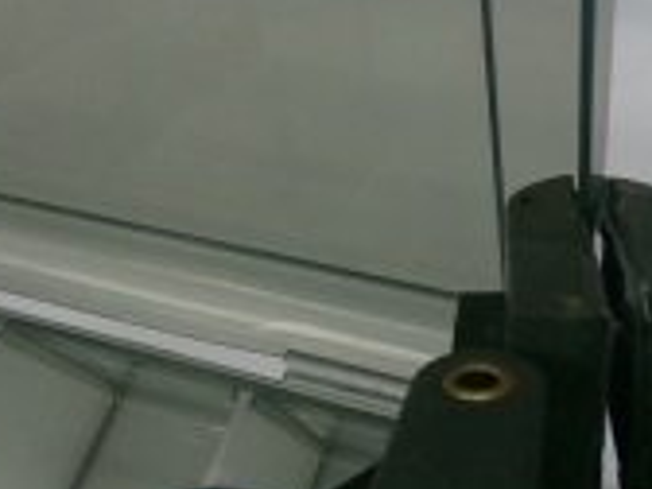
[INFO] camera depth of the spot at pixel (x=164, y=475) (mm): 184
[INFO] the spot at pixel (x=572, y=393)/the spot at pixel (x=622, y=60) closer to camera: spot at pixel (x=572, y=393)
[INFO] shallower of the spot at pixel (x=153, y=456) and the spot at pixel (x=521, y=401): spot at pixel (x=521, y=401)
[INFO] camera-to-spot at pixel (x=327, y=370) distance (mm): 137
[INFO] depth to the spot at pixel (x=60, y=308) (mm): 156
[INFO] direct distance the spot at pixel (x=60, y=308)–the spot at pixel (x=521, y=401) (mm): 108
